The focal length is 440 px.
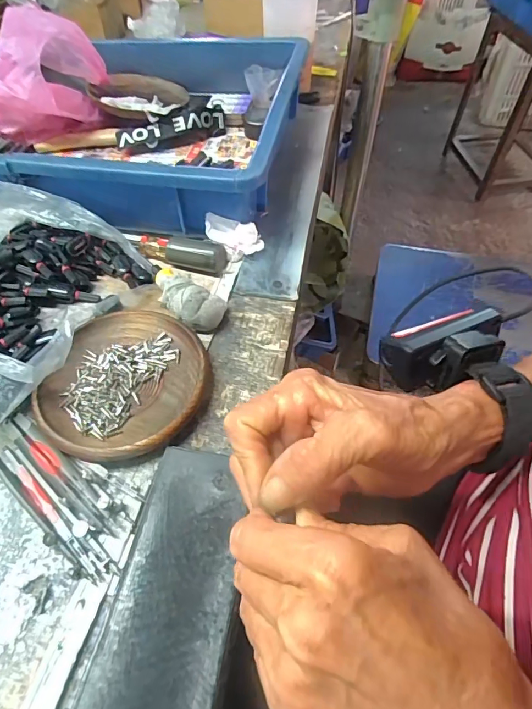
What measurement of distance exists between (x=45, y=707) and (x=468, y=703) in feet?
0.58

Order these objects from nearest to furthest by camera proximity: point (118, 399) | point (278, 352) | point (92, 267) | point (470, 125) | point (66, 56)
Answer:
point (118, 399) < point (278, 352) < point (92, 267) < point (66, 56) < point (470, 125)

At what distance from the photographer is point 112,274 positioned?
36.5 centimetres

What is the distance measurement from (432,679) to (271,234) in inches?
12.89

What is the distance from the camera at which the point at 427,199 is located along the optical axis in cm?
147.1

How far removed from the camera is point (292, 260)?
0.37m

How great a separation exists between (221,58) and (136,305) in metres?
0.34

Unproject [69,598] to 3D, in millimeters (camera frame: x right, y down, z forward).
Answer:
(-103, 126, 228)

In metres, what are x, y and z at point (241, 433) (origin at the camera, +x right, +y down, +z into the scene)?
(-0.012, 0.037, 0.211)

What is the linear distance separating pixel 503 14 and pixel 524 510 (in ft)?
4.53

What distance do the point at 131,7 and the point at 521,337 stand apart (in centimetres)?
100.1

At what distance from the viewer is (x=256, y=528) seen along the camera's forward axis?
17.0 cm

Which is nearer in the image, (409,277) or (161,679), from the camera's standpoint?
(161,679)

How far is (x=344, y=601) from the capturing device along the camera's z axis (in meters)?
0.14

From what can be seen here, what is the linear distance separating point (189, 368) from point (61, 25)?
37.3 cm

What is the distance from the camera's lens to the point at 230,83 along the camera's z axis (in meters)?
0.51

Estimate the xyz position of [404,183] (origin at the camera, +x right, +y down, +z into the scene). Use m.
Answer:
(0.462, -0.586, 1.510)

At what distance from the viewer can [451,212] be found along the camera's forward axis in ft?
4.73

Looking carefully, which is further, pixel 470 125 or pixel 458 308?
pixel 470 125

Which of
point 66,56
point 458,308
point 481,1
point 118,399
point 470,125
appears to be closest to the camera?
point 118,399

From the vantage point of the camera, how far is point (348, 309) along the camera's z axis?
1126 mm

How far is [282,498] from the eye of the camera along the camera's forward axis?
0.20 meters

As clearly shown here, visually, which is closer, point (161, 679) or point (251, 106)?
point (161, 679)
